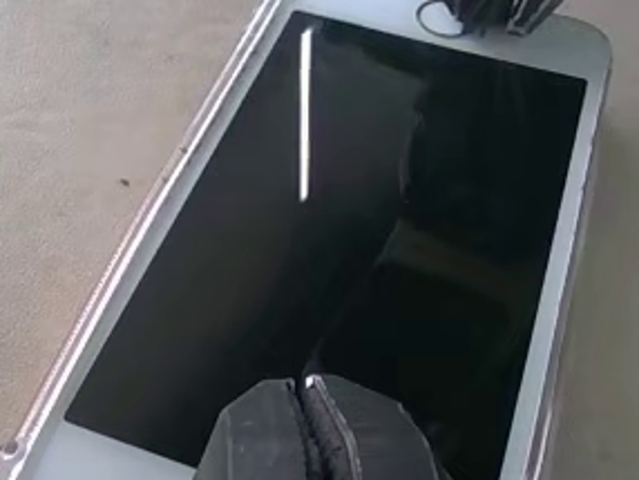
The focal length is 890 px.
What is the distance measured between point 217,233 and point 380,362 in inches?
1.17

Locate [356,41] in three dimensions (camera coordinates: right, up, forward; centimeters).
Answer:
(0.6, 3.3, 15.6)

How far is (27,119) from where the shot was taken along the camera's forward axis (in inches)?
5.45

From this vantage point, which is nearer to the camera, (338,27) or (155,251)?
(155,251)

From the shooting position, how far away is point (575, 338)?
0.129 meters

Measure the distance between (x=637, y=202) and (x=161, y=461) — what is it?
0.090 m

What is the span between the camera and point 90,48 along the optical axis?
15.1 centimetres

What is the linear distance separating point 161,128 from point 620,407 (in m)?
0.080

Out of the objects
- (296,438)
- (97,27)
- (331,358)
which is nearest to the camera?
(296,438)

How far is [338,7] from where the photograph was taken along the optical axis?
161 mm

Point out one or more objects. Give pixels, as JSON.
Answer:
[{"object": "white smartphone", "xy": [342, 257]}]

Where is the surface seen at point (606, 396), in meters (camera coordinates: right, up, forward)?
(0.039, -0.022, 0.124)

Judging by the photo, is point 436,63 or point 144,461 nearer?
point 144,461

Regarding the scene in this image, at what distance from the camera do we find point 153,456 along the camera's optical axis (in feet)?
0.327

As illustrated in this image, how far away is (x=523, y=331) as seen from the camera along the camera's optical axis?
124 mm

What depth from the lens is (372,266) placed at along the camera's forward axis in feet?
0.414

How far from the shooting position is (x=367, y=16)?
0.160 meters
